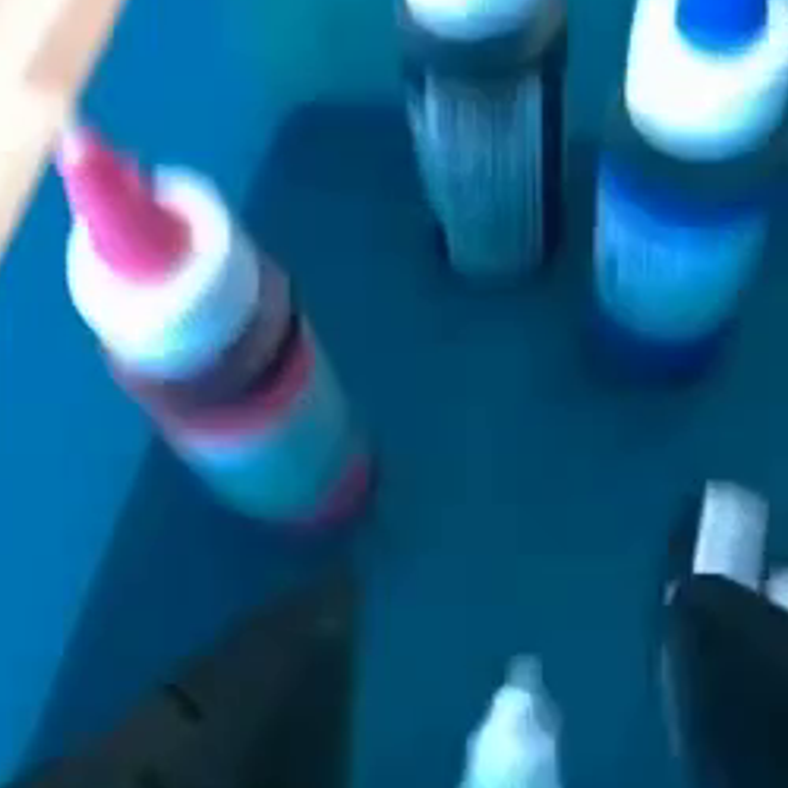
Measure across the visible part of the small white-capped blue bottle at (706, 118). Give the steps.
Physical size: about 3.0 cm
Edges: (621, 100), (775, 134)
Size in the image = sqrt((775 - 621)^2 + (134 - 100)^2) = 158 px
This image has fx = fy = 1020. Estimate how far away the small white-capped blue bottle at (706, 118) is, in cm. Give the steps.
Depth = focal length * physical size / size in the image = 1020 * 3.0 / 158 = 19.4 cm
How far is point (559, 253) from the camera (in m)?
0.291
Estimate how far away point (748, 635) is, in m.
0.086
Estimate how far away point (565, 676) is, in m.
0.243
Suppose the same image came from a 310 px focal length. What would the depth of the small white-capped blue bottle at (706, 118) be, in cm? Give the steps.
Depth = focal length * physical size / size in the image = 310 * 3.0 / 158 = 5.9 cm
